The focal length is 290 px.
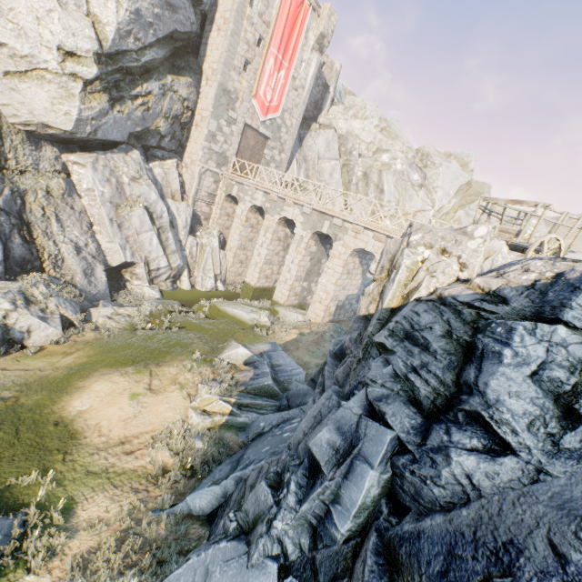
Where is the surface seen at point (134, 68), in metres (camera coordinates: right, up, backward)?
(-8.61, 12.20, -15.97)

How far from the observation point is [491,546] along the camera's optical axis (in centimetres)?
253

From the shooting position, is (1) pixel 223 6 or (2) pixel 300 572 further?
(1) pixel 223 6

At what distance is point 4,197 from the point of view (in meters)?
12.5

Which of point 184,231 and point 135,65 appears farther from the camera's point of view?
point 184,231

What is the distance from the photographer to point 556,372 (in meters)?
3.42

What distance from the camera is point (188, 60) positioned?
19688 mm

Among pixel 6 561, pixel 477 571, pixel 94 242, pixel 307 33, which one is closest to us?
pixel 477 571

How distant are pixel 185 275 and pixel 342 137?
80.0ft

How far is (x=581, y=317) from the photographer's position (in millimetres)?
3631

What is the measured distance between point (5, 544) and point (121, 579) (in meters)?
2.36

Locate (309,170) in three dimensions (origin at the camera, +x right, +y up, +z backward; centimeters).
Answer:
(194, 1257, -3036)

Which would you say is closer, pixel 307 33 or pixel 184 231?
pixel 184 231

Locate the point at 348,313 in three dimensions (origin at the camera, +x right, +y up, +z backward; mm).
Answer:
(4232, -1633, -21328)

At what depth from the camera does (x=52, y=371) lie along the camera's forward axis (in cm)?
975

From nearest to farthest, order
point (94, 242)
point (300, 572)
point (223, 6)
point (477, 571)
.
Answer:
point (477, 571) < point (300, 572) < point (94, 242) < point (223, 6)

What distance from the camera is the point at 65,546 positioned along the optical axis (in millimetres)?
5625

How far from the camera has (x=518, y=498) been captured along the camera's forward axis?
2596mm

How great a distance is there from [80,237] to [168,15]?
1354 centimetres

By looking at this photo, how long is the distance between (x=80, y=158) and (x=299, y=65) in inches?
727

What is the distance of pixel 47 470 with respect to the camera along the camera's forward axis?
686 cm

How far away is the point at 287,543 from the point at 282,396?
6.19 meters

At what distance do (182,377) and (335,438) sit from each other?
7369 millimetres
